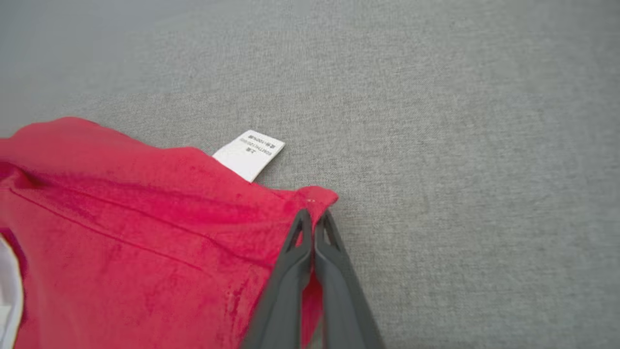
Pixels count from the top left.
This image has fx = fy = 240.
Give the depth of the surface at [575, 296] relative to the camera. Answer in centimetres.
8.7
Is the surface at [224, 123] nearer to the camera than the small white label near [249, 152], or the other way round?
small white label near [249, 152]
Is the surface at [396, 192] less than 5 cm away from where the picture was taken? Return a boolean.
false
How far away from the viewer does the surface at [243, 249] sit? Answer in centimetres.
11.0
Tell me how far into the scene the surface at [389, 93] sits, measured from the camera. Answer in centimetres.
13.4
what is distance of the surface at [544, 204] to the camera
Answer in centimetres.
9.9
